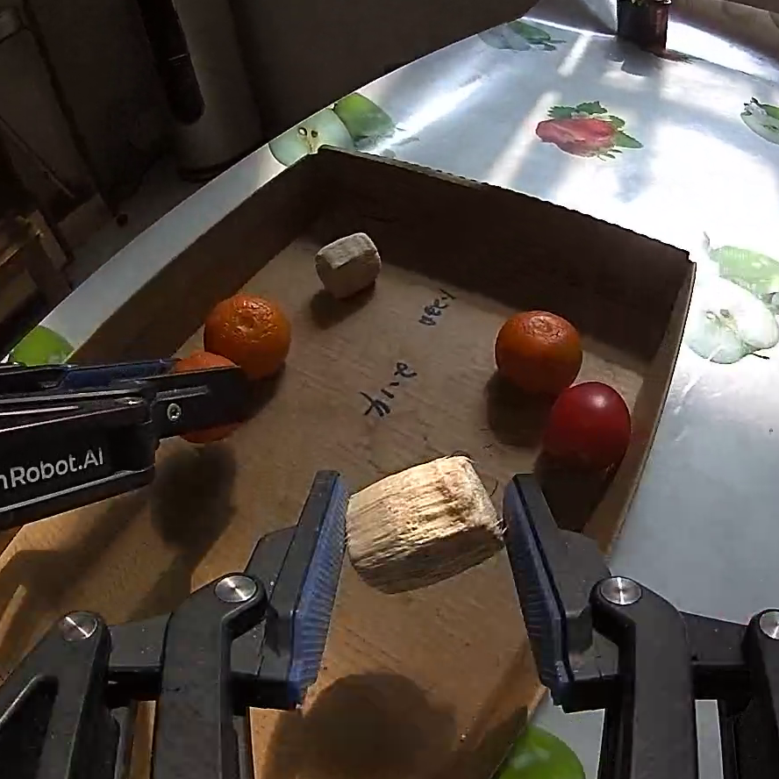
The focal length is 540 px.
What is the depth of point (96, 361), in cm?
20.4
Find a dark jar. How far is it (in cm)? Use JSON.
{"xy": [642, 13], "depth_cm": 44.6}
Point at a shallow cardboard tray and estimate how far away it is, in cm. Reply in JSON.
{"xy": [500, 206], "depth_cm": 23.8}
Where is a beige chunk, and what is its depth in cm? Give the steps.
Location: (348, 265)
Opposite edges: (320, 280), (378, 251)
Span in the image = √((378 − 320)² + (280 − 251)²) = 65 px
Physical span ≈ 2.9 cm
Distance from the camera = focal length × physical span ÷ span in the image = 540 × 2.9 ÷ 65 = 24.1 cm
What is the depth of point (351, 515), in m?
0.114
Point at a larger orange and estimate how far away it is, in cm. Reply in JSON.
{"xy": [247, 335], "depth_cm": 20.1}
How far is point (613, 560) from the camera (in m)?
0.162
